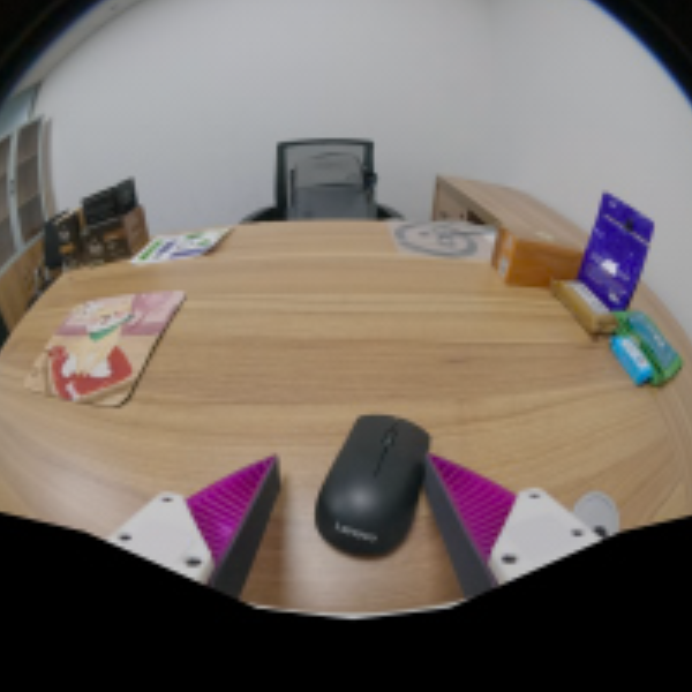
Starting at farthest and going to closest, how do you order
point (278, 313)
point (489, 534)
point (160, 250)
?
point (160, 250)
point (278, 313)
point (489, 534)

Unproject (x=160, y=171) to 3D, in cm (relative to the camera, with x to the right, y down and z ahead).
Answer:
(-114.7, -106.8, 135.2)

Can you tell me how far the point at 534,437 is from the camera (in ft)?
0.71

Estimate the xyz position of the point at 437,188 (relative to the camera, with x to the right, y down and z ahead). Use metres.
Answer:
(0.405, -0.703, 1.177)

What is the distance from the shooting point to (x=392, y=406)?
24.7cm

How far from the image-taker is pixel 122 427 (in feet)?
0.70

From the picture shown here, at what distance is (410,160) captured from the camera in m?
1.42

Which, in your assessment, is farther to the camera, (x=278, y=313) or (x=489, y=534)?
(x=278, y=313)

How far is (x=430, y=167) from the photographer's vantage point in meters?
1.44

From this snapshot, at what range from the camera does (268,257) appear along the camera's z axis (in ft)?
1.50

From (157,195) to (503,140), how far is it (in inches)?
83.78

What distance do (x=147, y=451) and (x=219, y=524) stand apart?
0.540 feet

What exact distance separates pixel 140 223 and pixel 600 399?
0.86m

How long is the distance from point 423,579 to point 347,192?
1167mm

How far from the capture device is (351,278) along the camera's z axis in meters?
0.41

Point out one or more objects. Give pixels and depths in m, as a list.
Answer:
- bench (313,340): 0.308 m

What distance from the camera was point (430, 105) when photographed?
118.3 centimetres

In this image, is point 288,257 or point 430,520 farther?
point 288,257
